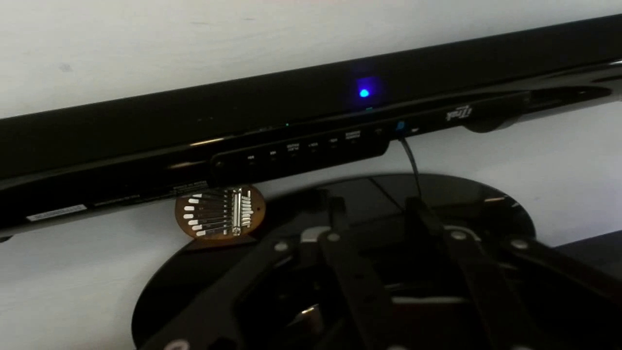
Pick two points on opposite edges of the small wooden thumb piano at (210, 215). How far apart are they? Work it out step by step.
Physical span ≈ 7.0 cm
Endpoints: (176, 219), (266, 209)
Span in pixels = √((266 − 176)² + (219 − 209)²) = 91 px
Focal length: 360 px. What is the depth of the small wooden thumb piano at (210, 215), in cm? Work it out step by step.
Depth = focal length × physical span / span in pixels = 360 × 7.0 / 91 = 27.7 cm
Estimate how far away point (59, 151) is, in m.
0.196
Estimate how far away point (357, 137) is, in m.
0.222
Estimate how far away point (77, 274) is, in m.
0.294
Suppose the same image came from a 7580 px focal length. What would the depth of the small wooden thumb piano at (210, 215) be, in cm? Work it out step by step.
Depth = focal length × physical span / span in pixels = 7580 × 7.0 / 91 = 583.1 cm
